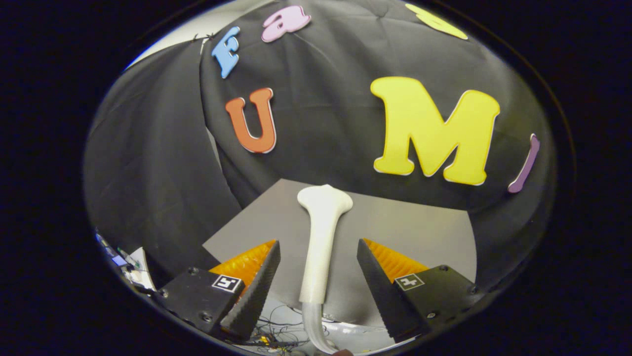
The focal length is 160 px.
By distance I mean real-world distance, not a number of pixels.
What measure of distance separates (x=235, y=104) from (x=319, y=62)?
408 mm

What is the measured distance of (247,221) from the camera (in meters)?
0.282

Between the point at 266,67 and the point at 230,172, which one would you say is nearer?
the point at 266,67

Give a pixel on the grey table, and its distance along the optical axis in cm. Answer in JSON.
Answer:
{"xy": [410, 232], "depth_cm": 22.3}

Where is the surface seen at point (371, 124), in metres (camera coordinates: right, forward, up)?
(0.131, 0.375, 0.166)

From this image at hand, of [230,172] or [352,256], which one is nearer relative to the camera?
[352,256]

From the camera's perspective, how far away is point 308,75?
34.4cm

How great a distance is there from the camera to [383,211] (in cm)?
28.1

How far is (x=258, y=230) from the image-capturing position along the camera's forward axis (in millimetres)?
258

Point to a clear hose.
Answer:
[313,326]

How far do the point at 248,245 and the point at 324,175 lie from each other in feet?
1.219

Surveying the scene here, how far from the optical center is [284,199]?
34.4 centimetres

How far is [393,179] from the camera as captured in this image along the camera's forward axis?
44.3 centimetres

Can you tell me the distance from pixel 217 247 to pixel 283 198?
19.2 cm

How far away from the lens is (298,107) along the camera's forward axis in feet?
1.401

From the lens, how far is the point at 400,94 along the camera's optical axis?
0.287 meters

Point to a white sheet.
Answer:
(131, 262)

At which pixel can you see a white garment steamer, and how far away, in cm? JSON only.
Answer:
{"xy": [323, 207], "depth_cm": 26.1}

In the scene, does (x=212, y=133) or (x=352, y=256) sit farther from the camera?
(x=212, y=133)

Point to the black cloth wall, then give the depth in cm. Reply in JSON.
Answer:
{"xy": [321, 123], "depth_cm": 43.4}

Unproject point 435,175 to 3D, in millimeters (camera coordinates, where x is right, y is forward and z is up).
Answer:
(328, 368, 14)

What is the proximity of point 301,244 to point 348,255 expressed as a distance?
75 millimetres
